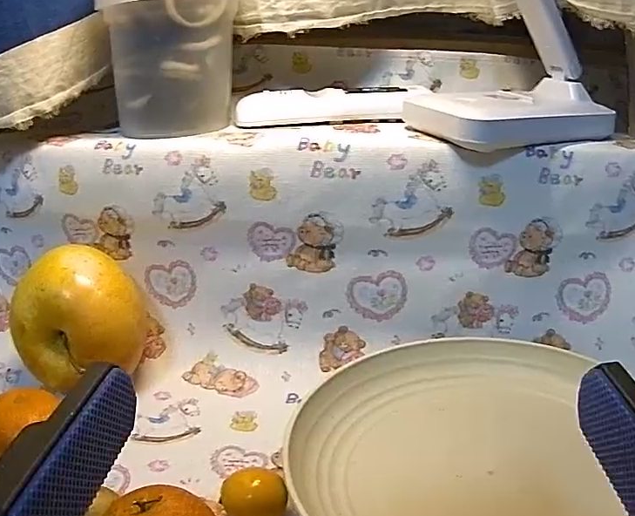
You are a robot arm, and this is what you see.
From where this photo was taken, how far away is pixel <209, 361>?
I'd say 33.9 cm.
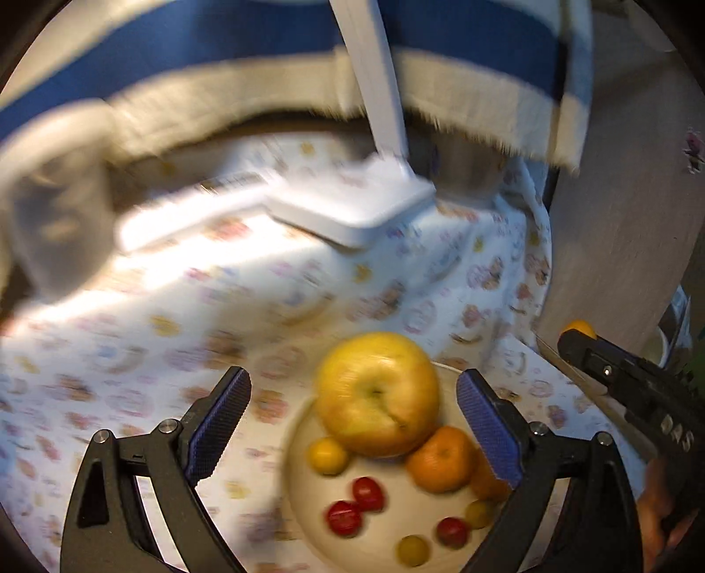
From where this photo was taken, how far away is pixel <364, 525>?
I'd say 13.8 cm.
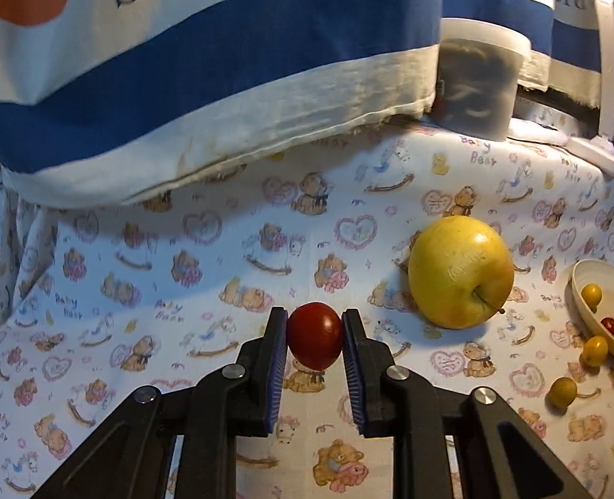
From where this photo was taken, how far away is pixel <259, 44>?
I'd say 14.2 cm.
